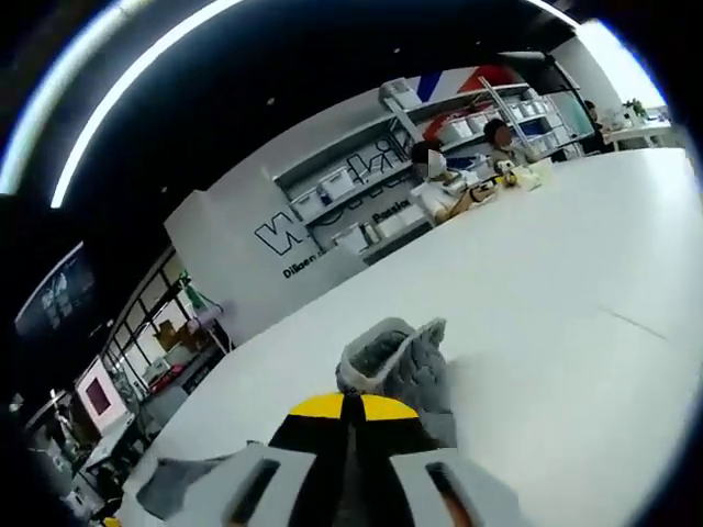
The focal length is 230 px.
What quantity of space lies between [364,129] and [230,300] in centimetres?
259.5

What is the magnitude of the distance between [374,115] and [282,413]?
3.234 metres

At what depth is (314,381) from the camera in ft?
1.334

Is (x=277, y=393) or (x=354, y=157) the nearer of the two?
(x=277, y=393)

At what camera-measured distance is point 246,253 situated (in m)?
2.667

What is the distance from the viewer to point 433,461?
0.171 feet

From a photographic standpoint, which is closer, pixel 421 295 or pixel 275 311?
pixel 421 295

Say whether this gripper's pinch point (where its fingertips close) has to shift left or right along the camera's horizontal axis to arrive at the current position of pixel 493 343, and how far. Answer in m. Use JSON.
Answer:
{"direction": "right", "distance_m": 0.159}

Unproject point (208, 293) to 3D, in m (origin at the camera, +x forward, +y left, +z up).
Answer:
(2.664, 1.940, -0.132)

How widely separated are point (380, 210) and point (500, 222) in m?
2.201

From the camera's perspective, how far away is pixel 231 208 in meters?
2.548

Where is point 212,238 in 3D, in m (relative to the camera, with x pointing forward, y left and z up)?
(2.569, 1.826, 0.587)

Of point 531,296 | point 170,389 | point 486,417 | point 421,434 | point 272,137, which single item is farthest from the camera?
point 272,137

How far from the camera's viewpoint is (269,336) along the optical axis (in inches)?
38.80

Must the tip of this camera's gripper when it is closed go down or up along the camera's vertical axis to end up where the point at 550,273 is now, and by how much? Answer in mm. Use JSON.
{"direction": "up", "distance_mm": 71}

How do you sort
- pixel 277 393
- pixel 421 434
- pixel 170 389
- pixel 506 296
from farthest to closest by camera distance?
pixel 170 389, pixel 277 393, pixel 506 296, pixel 421 434

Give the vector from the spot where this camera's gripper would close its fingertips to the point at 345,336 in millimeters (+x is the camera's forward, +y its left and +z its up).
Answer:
(397, 29, -66)

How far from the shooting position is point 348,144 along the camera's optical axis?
2.184 metres

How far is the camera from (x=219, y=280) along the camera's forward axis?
266.7cm

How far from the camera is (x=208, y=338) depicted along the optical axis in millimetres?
2508

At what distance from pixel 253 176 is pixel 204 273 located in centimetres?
142.6

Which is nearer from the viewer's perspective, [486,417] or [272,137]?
[486,417]

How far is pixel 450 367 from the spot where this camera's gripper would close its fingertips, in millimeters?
170

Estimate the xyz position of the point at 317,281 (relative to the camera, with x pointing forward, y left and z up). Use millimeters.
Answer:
(1574, 240, 15)

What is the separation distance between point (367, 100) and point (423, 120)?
31.47 inches

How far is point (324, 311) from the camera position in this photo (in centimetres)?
84.3

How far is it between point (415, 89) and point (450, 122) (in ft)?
3.471
